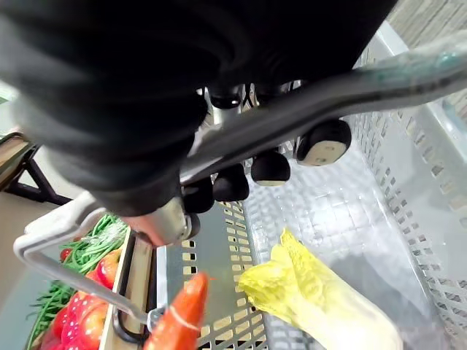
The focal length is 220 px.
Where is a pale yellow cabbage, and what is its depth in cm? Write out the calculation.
Position in the image: (292, 287)
Edge pixels: (305, 331), (346, 283)
Size in the image = √((346 − 305)² + (331 − 283)²) = 63 px
Actual size ≈ 6.7 cm
Depth = focal length × actual size / size in the image = 220 × 6.7 / 63 = 23.4 cm
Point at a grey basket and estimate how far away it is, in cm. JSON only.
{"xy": [380, 214], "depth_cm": 27.1}
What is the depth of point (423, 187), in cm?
17.3
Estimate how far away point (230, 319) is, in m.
0.24
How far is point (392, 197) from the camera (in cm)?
24.5
